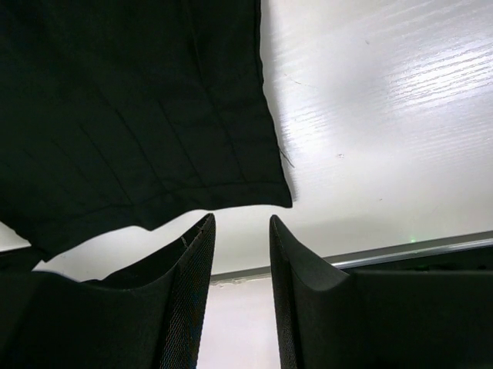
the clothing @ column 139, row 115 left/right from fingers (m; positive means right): -0.092
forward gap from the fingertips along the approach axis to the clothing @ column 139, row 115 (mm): 125
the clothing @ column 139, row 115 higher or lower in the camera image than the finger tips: higher
